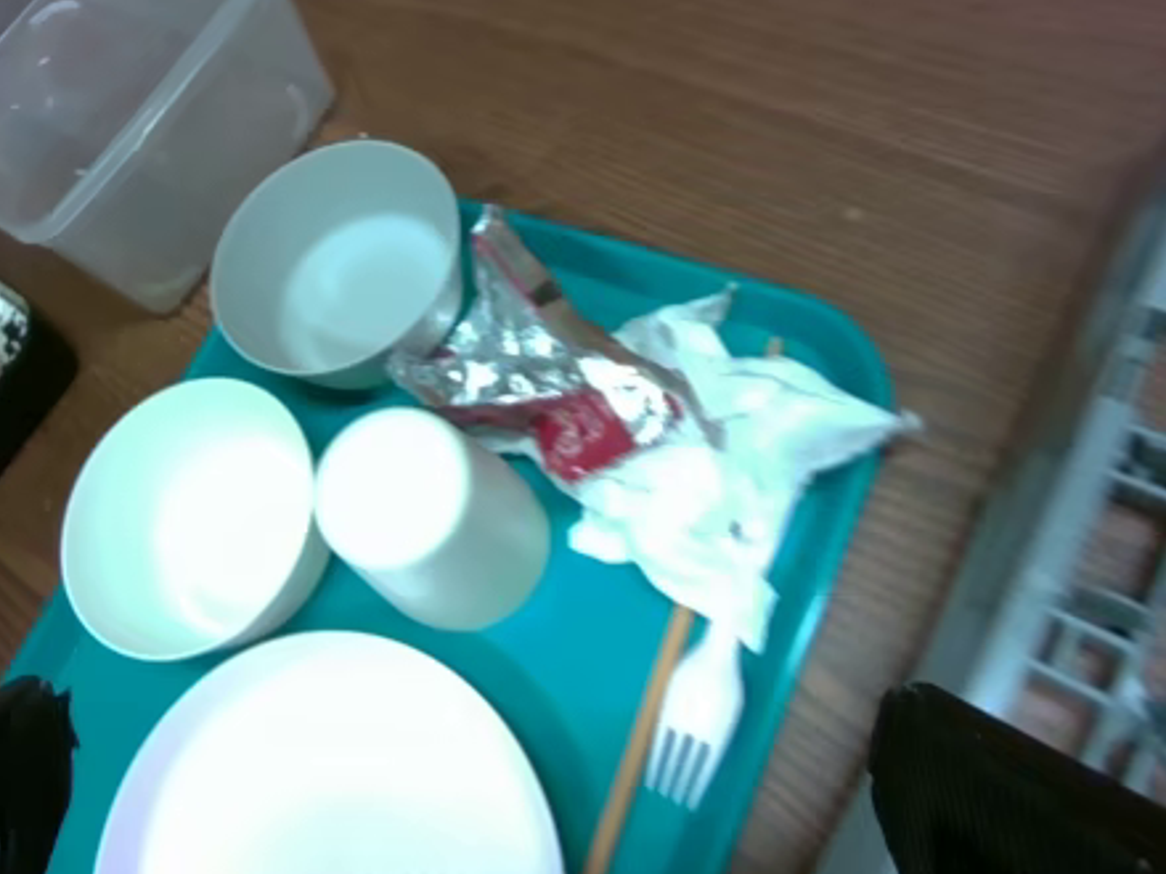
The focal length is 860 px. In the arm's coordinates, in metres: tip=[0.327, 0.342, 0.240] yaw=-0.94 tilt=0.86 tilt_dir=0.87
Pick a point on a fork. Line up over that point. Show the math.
Fork: pixel (692, 708)
Spot straight below the gripper: (653, 760)
Offset right in the image ≈ 0.015 m
Offset up in the image ≈ 0.017 m
Image right, in the arm's axes = (cos(yaw), sin(yaw)) = (cos(-0.94), sin(-0.94)) = (0.590, -0.808)
Image up, in the arm's axes = (-sin(yaw), cos(yaw)) = (0.808, 0.590)
Move = offset right × image right + offset up × image up = 0.015 × (0.590, -0.808) + 0.017 × (0.808, 0.590) = (0.023, -0.002) m
New position = tip + move = (0.327, 0.342) + (0.023, -0.002) = (0.350, 0.340) m
Length of the move = √(0.023² + (-0.002)²) = 0.023 m
Lined up before moving (within 0.02 m)? 0.023 ≥ 0.02, so no
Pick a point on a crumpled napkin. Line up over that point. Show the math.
Crumpled napkin: pixel (730, 456)
Spot straight below the gripper: (653, 760)
Offset right in the image ≈ 0.038 m
Offset up in the image ≈ 0.102 m
Image right, in the arm's axes = (cos(yaw), sin(yaw)) = (cos(-0.94), sin(-0.94)) = (0.590, -0.808)
Image up, in the arm's axes = (-sin(yaw), cos(yaw)) = (0.808, 0.590)
Move = offset right × image right + offset up × image up = 0.038 × (0.590, -0.808) + 0.102 × (0.808, 0.590) = (0.105, 0.029) m
New position = tip + move = (0.327, 0.342) + (0.105, 0.029) = (0.432, 0.371) m
Length of the move = √(0.105² + 0.029²) = 0.109 m
Lined up before moving (within 0.02 m)? 0.109 ≥ 0.02, so no
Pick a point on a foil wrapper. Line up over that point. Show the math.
Foil wrapper: pixel (541, 374)
Spot straight below the gripper: (653, 760)
Offset right in the image ≈ -0.026 m
Offset up in the image ≈ 0.132 m
Image right, in the arm's axes = (cos(yaw), sin(yaw)) = (cos(-0.94), sin(-0.94)) = (0.590, -0.808)
Image up, in the arm's axes = (-sin(yaw), cos(yaw)) = (0.808, 0.590)
Move = offset right × image right + offset up × image up = -0.026 × (0.590, -0.808) + 0.132 × (0.808, 0.590) = (0.091, 0.099) m
New position = tip + move = (0.327, 0.342) + (0.091, 0.099) = (0.418, 0.441) m
Length of the move = √(0.091² + 0.099²) = 0.134 m
Lined up before moving (within 0.02 m)? 0.134 ≥ 0.02, so no
